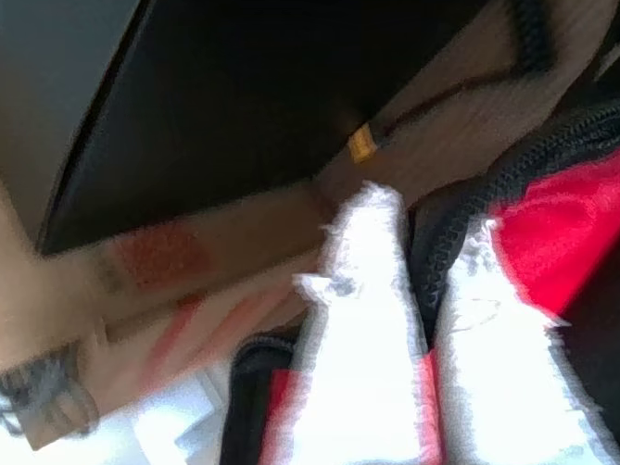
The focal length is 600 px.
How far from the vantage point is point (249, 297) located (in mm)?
513

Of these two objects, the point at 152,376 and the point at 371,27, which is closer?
the point at 371,27

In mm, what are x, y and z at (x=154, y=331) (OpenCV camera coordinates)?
(-108, 69, 426)

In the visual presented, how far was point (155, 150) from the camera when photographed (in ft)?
1.109

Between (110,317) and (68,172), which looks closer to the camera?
(68,172)

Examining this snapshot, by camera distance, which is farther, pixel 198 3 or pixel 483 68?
pixel 483 68

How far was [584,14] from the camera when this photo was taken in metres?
0.357

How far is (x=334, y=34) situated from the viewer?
0.320m

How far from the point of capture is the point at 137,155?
0.333m

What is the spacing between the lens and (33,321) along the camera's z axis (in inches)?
14.93

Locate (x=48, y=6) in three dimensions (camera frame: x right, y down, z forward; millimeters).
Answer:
(-117, -102, 283)

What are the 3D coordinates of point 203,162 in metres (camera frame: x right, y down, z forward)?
(-0.066, -0.043, 0.385)

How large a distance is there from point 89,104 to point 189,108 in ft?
0.166

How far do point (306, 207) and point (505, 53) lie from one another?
0.703 ft

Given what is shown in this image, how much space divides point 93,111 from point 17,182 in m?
0.134

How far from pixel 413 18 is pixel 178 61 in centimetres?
15.1

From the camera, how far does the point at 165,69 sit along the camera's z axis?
0.270 m

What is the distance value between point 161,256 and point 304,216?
137 millimetres

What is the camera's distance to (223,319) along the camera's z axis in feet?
1.740

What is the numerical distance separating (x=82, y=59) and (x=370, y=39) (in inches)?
6.16

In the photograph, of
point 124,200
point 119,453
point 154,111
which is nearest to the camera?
point 154,111

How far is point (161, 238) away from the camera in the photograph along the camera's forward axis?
0.445 metres

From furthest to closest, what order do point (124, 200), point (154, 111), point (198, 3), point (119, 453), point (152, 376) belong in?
point (119, 453), point (152, 376), point (124, 200), point (154, 111), point (198, 3)
